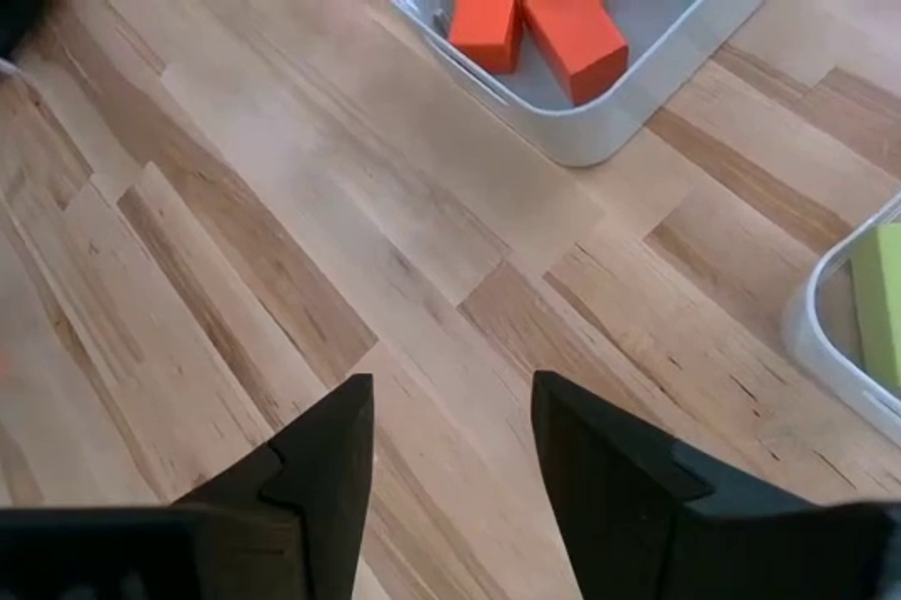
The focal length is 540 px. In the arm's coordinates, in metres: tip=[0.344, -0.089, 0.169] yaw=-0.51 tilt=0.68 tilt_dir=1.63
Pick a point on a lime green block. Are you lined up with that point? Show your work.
Lime green block: at (898, 300)
Spot straight below the gripper: (574, 403)
Offset right in the picture ≈ 0.123 m
Offset up in the picture ≈ 0.037 m
Picture right, in the arm's axes = (cos(yaw), sin(yaw)) = (cos(-0.51), sin(-0.51)) = (0.873, -0.488)
Picture up, in the arm's axes = (-sin(yaw), cos(yaw)) = (0.488, 0.873)
Move = offset right × picture right + offset up × picture up = 0.123 × (0.873, -0.488) + 0.037 × (0.488, 0.873) = (0.125, -0.028) m
Target = tip + move = (0.344, -0.089) + (0.125, -0.028) = (0.469, -0.117) m
Distance to move = √(0.125² + (-0.028)²) = 0.128 m
Lined up (within 0.02 m)? 0.128 ≥ 0.02, so no
